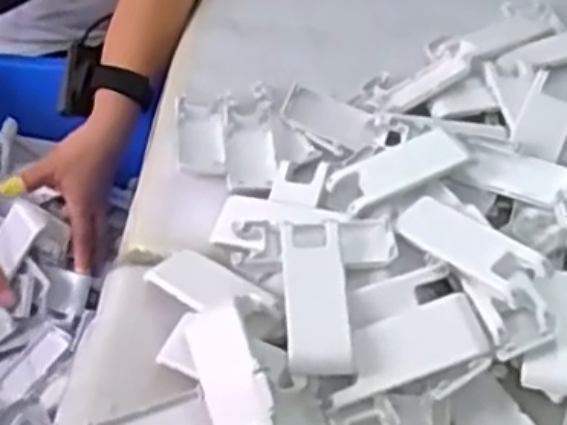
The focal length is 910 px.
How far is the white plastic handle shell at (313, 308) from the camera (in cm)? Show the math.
Endpoints: (311, 224), (321, 376)
Actual size ≈ 9.4 cm
Size in the image = sqrt((321 - 311)^2 + (376 - 224)^2) = 152 px
Distance = focal length * actual size / size in the image = 910 * 9.4 / 152 = 56.3 cm
